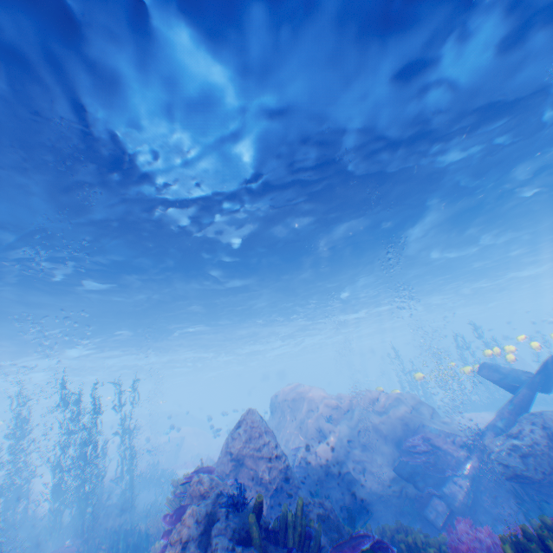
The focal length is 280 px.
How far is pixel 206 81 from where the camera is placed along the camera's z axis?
7.19 metres

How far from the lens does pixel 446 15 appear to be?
6863 mm

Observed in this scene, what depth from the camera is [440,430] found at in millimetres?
12357

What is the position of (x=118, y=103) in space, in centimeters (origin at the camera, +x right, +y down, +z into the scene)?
(-413, -452, 725)

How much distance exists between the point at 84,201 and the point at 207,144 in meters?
5.11

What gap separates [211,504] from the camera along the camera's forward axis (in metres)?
5.81

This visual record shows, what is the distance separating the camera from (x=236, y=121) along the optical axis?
8359 millimetres

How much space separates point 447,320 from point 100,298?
2559 inches

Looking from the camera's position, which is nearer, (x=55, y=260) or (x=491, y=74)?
(x=491, y=74)

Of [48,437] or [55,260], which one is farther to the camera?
[48,437]

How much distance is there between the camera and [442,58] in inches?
308

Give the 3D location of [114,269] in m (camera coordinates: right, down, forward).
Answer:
(-8.53, -0.39, 14.65)

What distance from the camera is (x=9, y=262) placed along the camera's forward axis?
40.6ft

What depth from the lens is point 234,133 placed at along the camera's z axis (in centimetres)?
869

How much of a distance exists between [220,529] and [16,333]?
912 inches

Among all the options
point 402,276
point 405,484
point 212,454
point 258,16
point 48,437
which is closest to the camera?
point 258,16

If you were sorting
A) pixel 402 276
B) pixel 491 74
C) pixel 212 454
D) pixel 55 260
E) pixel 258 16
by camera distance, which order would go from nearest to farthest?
pixel 258 16 → pixel 491 74 → pixel 55 260 → pixel 402 276 → pixel 212 454

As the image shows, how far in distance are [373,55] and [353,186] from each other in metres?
5.29

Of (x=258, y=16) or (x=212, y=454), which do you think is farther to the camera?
(x=212, y=454)

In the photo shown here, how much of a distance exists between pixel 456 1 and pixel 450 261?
21.3m

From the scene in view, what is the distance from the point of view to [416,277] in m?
26.8

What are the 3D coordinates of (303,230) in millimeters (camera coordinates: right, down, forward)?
(1471, -2442, 14858)

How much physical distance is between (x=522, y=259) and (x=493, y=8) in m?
29.3
